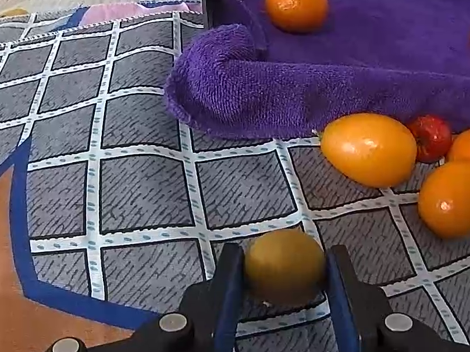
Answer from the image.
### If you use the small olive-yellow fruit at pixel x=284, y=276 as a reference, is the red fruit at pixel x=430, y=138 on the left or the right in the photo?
right

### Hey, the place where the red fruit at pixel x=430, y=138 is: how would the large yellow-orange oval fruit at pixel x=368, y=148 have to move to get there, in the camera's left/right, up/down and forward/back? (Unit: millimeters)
35 right, 6 up, 17 forward

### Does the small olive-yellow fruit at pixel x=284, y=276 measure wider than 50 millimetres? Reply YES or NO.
NO

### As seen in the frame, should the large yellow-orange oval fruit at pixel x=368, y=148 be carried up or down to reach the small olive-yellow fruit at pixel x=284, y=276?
down

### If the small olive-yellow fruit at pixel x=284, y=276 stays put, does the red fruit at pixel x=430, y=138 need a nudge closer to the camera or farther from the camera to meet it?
closer

